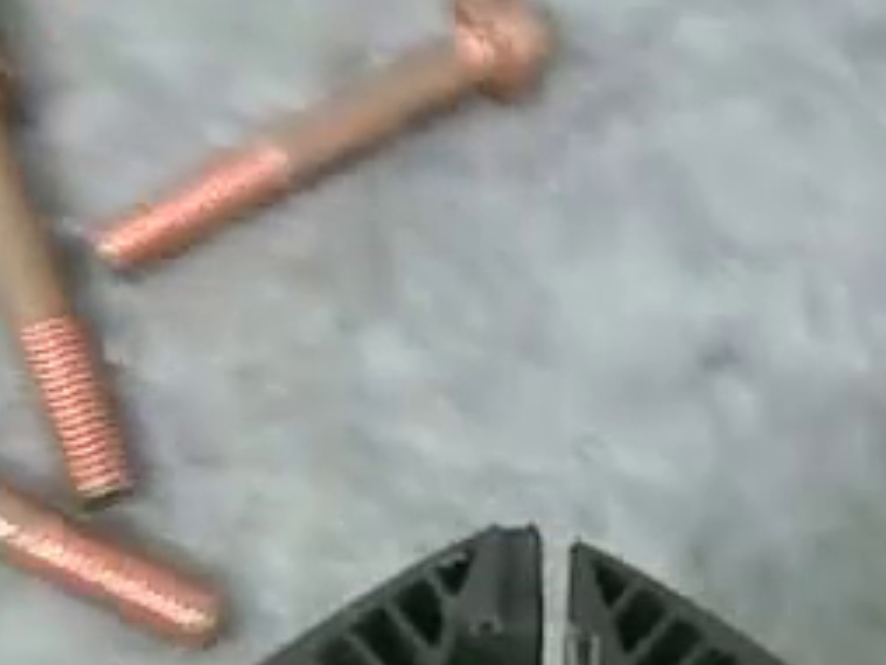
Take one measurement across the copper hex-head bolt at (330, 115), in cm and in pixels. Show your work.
True size: about 6.2 cm
Opposite edges: (176, 186), (546, 18)
Size in pixels = sqrt((546 - 176)^2 + (186 - 18)^2) = 406 px
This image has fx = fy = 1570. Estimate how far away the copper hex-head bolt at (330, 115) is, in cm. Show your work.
Distance = focal length * true size / size in pixels = 1570 * 6.2 / 406 = 24.0 cm
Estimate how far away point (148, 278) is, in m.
0.239
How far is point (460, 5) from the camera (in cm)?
24.9
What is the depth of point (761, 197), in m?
0.255
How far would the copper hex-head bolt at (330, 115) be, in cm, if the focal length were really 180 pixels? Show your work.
Distance = focal length * true size / size in pixels = 180 * 6.2 / 406 = 2.7 cm
